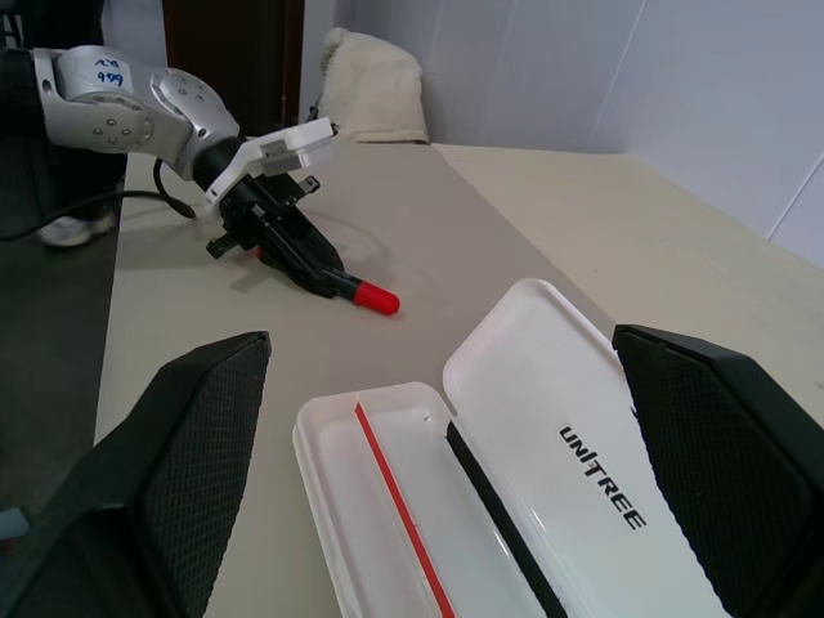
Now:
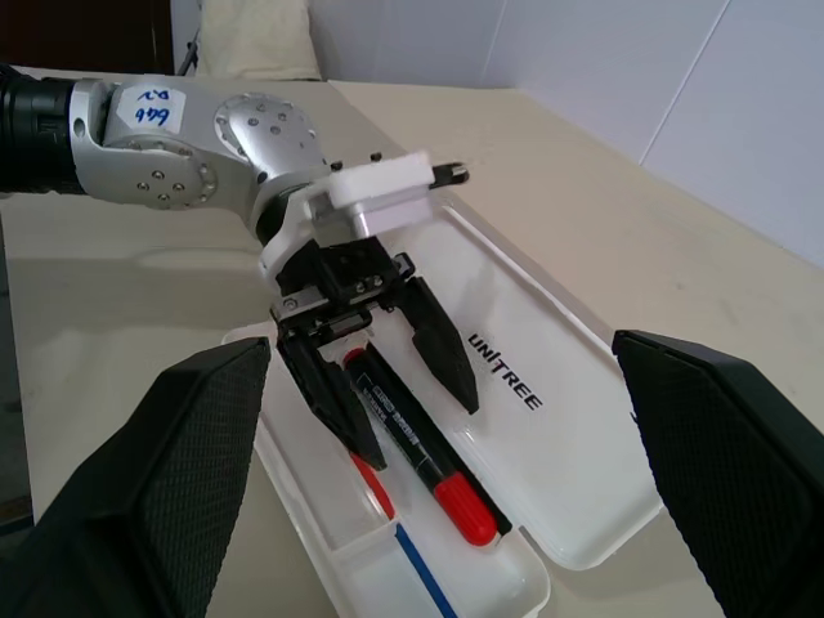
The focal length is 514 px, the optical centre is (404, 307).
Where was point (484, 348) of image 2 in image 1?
[578, 444]
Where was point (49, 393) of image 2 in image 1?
hidden
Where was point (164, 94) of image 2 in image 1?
moved
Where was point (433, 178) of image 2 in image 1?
moved
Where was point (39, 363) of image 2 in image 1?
[120, 406]
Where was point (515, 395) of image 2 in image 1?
[612, 506]
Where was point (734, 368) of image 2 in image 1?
on the gripper
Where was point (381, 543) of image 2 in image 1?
out of view
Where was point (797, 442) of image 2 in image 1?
on the gripper
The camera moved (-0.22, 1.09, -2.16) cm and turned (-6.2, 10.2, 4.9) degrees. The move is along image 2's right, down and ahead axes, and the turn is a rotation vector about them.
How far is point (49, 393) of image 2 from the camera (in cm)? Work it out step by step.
Match in image 1: hidden, so can't triangulate
Estimated depth ≈ 26.7 cm
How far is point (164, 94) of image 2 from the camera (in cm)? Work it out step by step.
Match in image 1: it moved, so can't triangulate
Estimated depth ≈ 25.6 cm
